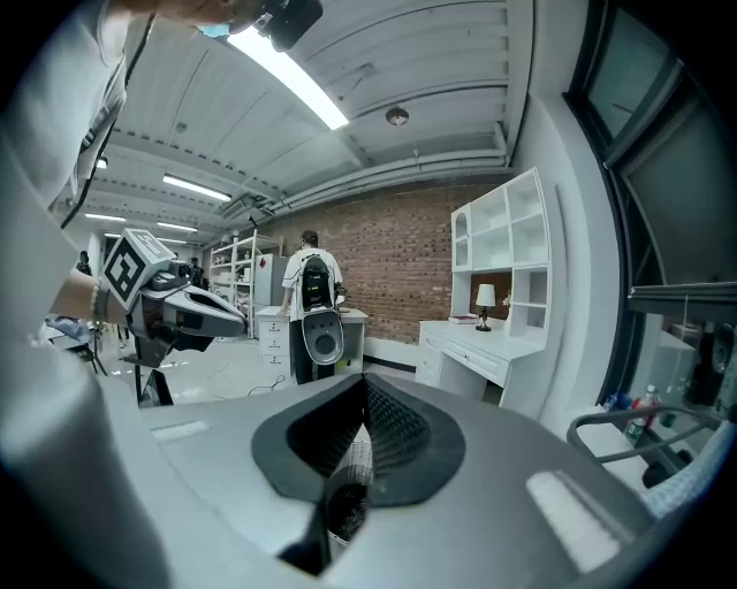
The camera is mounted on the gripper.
In this photo, of the spot at (337,347) and the spot at (336,166), the one closer to the camera is the spot at (337,347).
Comparing the spot at (509,269) and the spot at (357,367), the more distant object is the spot at (357,367).
The camera sees the spot at (217,282) at a depth of 11 feet.
The spot at (336,166) and the spot at (428,132) sit about 4 feet from each other.
